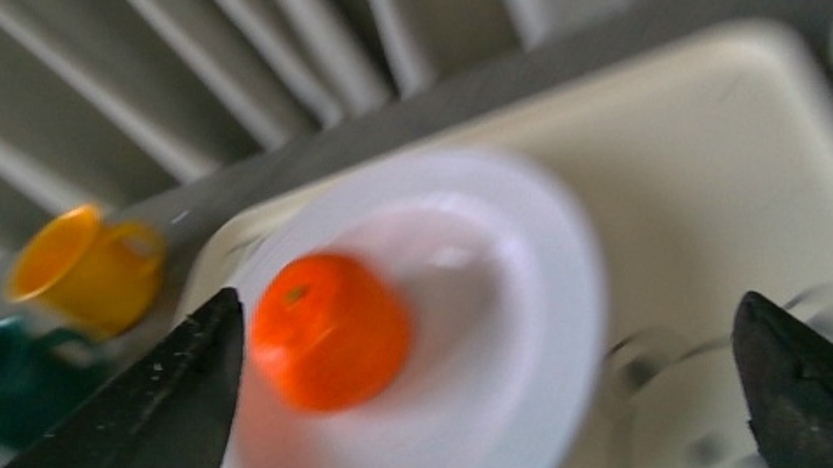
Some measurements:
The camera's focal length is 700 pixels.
Q: Quick check: is the orange @ x=330, y=325 to the right of the end effector?
A) Yes
B) No
A: B)
Q: In the camera frame, which vertical direction should the end effector take to move away from the orange @ x=330, y=325: up or down?
A) up
B) down
A: A)
